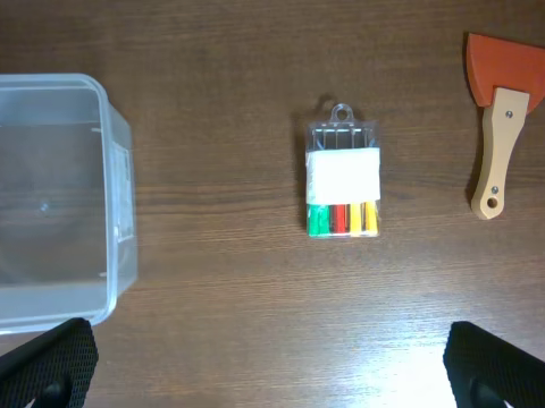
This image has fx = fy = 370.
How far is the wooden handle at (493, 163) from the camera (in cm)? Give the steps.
Physical span ≈ 13.0 cm
Opposite edges: (481, 217), (510, 90)
Span in the image = √((510 − 481)² + (217 − 90)²) = 130 px
Distance = focal length × physical span ÷ span in the image = 370 × 13.0 ÷ 130 = 37.0 cm
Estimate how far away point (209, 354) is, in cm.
36.8
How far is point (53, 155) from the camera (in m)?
0.365
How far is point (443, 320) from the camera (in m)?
0.376
